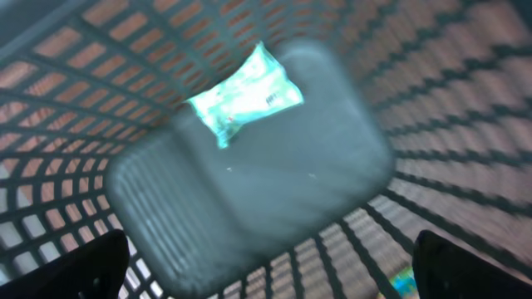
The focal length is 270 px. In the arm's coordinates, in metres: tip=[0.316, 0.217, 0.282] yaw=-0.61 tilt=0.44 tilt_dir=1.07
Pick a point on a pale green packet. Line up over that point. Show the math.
Pale green packet: at (258, 92)
Where the gripper would land: (276, 173)
Gap right in the picture ≈ -0.022 m
Gap up in the picture ≈ 0.099 m
Picture right, in the arm's axes = (cos(yaw), sin(yaw)) = (cos(-0.61), sin(-0.61)) = (0.820, -0.573)
Picture up, in the arm's axes = (-sin(yaw), cos(yaw)) = (0.573, 0.820)
Move = gap right × picture right + gap up × picture up = -0.022 × (0.820, -0.573) + 0.099 × (0.573, 0.820) = (0.039, 0.094) m
Target = tip + move = (0.316, 0.217) + (0.039, 0.094) = (0.355, 0.311) m
Distance to move = √(0.039² + 0.094²) = 0.102 m
Lined up to begin with (within 0.02 m)? 0.102 ≥ 0.02, so no
